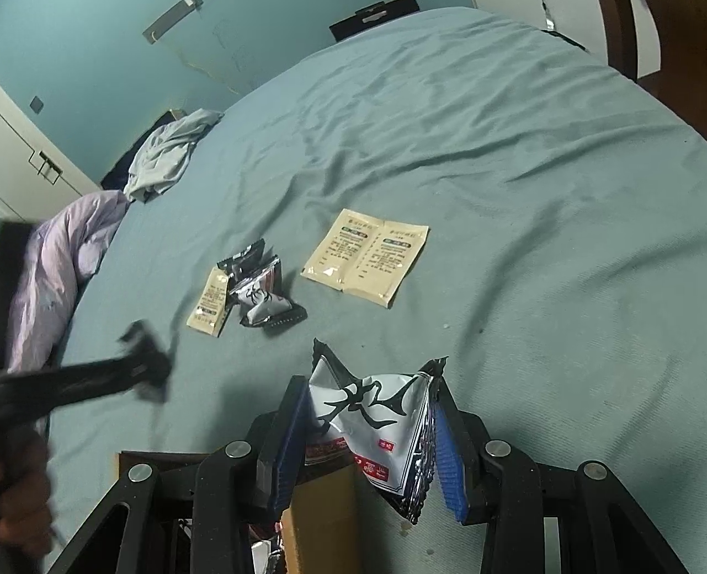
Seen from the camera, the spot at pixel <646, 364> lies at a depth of 14.3 cm.
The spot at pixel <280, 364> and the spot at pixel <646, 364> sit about 26.7 cm from each other.
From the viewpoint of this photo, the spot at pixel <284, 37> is 130.3 cm away.
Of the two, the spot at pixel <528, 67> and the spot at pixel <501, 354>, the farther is the spot at pixel <528, 67>.
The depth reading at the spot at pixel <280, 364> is 27.1 cm.
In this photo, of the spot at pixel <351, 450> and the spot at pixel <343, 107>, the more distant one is the spot at pixel <343, 107>.
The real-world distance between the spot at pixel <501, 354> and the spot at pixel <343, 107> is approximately 42.5 cm.
